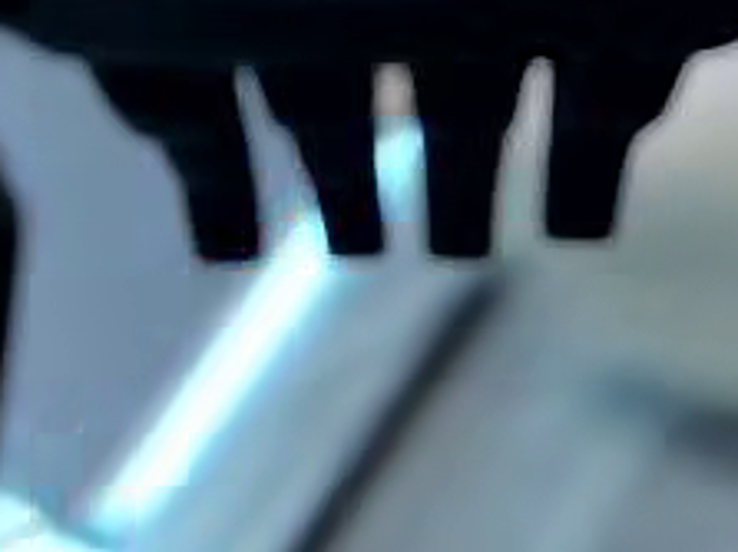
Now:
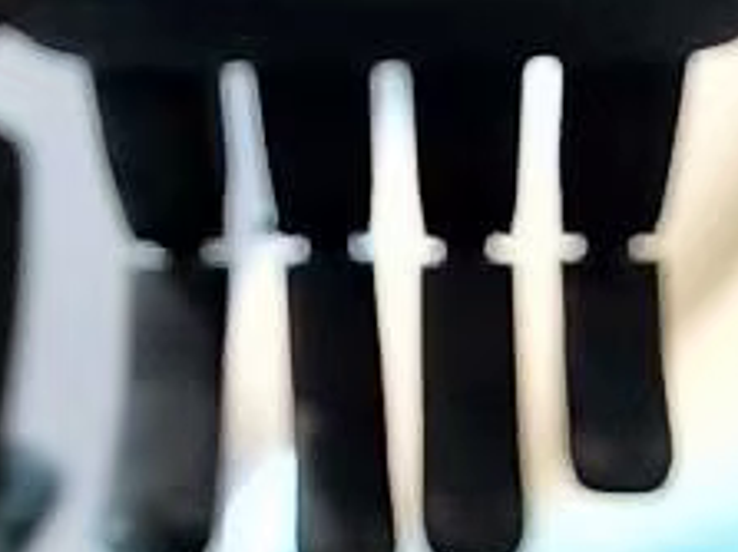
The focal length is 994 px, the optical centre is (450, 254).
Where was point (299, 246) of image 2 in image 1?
moved
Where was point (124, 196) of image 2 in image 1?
moved
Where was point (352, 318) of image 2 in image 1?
moved
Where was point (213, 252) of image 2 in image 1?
moved
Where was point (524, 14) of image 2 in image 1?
on the gripper
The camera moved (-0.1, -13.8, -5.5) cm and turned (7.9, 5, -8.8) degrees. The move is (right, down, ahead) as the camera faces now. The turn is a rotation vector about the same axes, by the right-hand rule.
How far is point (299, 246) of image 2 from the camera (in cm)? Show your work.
Match in image 1: it moved, so can't triangulate
Depth by eye ≈ 12.4 cm
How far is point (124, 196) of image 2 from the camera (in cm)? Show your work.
Match in image 1: it moved, so can't triangulate
Depth by eye ≈ 12.3 cm
